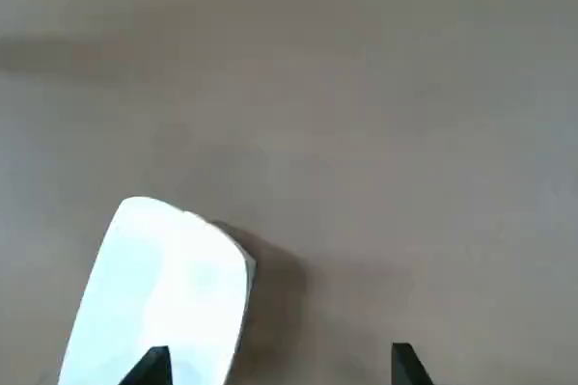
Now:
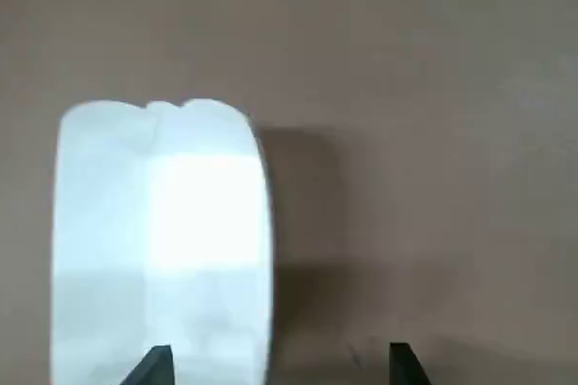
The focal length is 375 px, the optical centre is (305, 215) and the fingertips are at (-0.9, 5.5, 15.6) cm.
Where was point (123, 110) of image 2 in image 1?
[168, 210]
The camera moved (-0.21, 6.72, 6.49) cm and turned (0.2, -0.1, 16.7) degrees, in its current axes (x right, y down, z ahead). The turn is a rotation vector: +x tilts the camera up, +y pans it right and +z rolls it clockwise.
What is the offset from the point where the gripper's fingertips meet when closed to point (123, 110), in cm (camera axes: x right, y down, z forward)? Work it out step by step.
Match in image 1: (168, 210)
Lens distortion: small
With the camera's turn undone = (168, 210) rotated by (-0.2, 0.1, -16.7) degrees = (173, 251)
Parallax in y = 251 - 110 = 141 px
Pixels from centre = 251 - 215 = 36 px
Depth = (focal length · move down - pixels from centre · move ahead) / parallax = (375 · 6.72 - 36 · 6.49) / 141 = (2520 - 233.64) / 141 = 2286.36 / 141 = 16.2 cm
Right of the camera = (x - centre x) · depth / focal length = (123 - 305) · 16.2 / 375 = -7.9 cm
Down from the camera = (y - centre y) · depth / focal length = (110 - 215) · 16.2 / 375 = -4.5 cm
Offset = (right, down, depth) - fingertips = (-7.9, -4.5, 16.2) - (-0.9, 5.5, 15.6) = (-7.0, -10.0, 0.6) cm
If I closed now, would that point be between the fingertips? no
